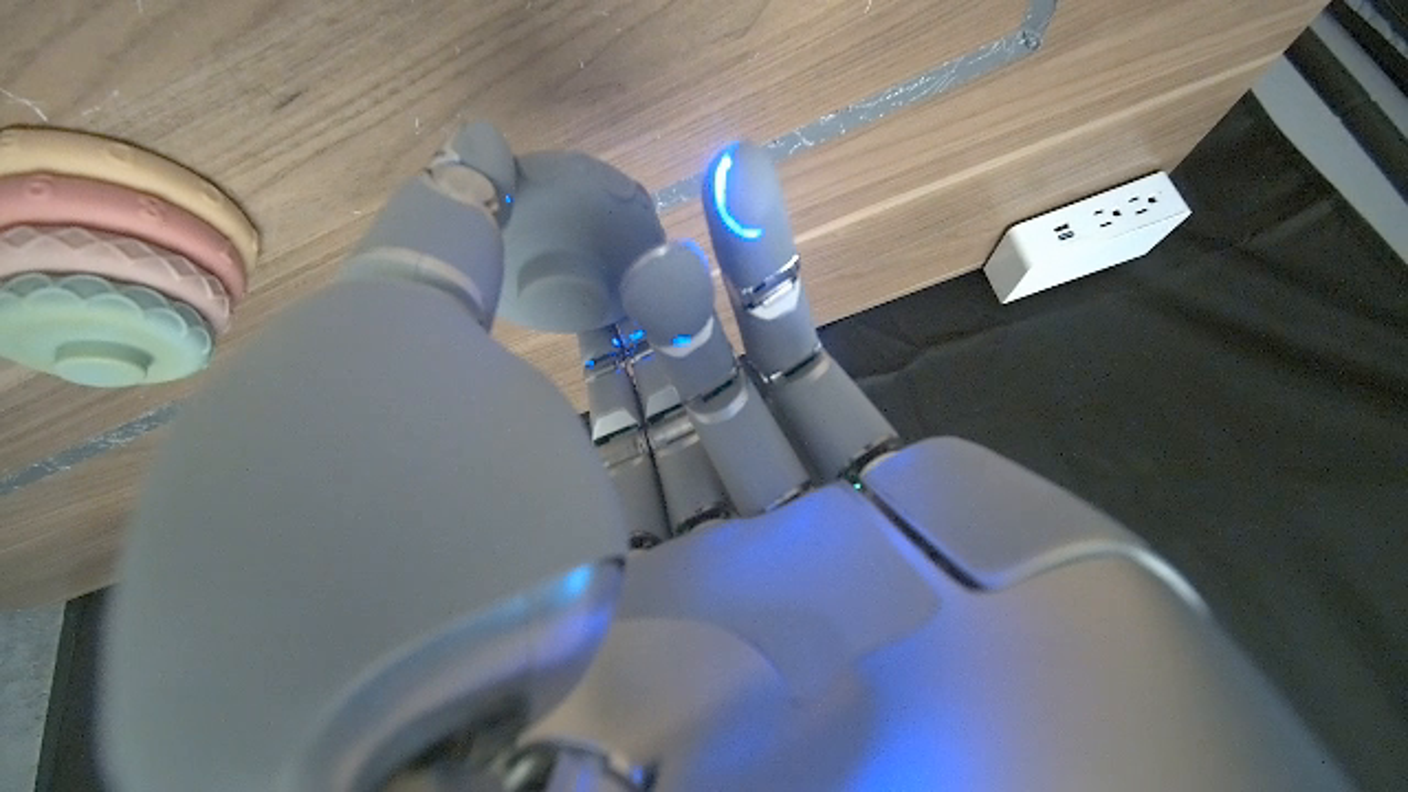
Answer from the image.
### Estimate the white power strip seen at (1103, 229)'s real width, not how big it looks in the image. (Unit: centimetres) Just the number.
6.7

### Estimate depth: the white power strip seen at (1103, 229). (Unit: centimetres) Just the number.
44.1

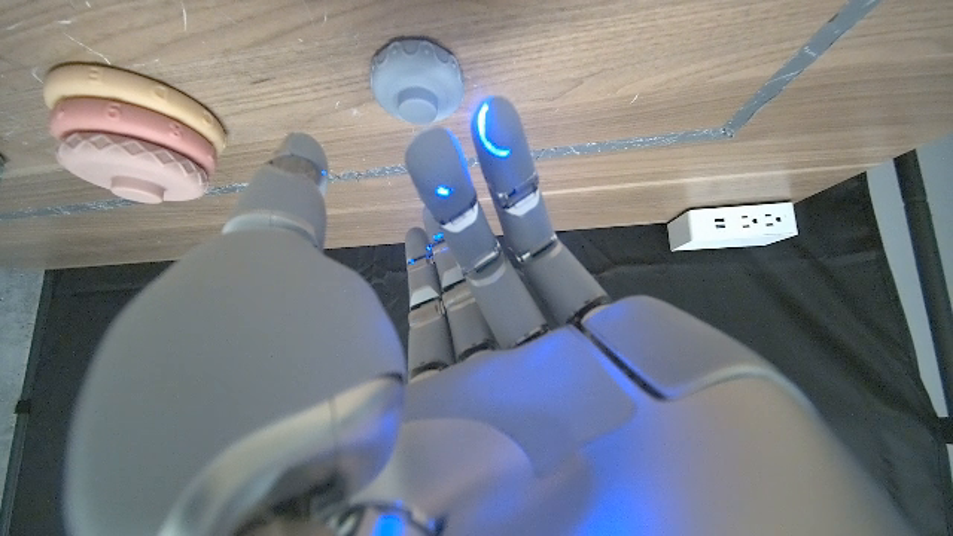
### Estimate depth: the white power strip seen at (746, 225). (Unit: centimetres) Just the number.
47.6

